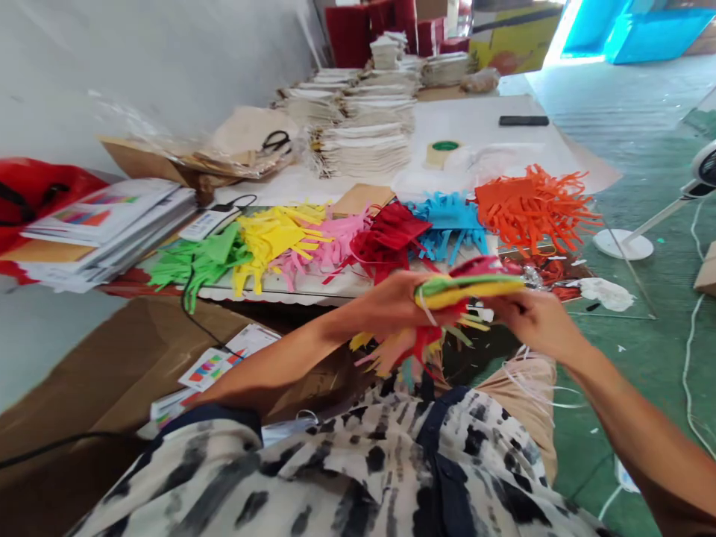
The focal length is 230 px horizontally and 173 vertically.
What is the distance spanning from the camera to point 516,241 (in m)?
0.422

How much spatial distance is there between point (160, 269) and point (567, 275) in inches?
57.41

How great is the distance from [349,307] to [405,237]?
255mm

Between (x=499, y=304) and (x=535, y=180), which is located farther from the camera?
(x=535, y=180)

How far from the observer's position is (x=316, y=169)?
2.381ft

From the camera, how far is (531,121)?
2.355ft

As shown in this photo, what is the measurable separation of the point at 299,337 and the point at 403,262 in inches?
10.71

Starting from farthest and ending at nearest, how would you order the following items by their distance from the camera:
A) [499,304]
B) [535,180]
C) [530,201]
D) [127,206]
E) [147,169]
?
[147,169] > [127,206] > [535,180] > [530,201] > [499,304]

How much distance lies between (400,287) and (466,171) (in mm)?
521

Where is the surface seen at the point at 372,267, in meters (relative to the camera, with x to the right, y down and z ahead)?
(0.032, -0.004, 0.473)

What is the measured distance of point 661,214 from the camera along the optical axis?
92.7 centimetres

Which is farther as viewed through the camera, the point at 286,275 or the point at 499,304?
the point at 286,275

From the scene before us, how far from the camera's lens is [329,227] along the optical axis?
543 mm

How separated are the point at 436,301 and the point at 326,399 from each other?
61.8 cm

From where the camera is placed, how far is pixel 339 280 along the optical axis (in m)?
0.486

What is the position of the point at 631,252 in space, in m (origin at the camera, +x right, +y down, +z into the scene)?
(1.562, -0.123, 1.082)

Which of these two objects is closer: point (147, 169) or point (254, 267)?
point (254, 267)

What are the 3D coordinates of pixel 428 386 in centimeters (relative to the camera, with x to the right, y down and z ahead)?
(16.0, 35.3, 50.6)

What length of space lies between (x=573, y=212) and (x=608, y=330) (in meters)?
1.100

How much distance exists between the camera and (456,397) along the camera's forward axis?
0.475 m

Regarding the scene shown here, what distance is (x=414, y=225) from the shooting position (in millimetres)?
470

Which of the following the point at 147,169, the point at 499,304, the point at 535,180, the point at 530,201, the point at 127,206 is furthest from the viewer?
the point at 147,169

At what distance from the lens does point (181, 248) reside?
0.650m
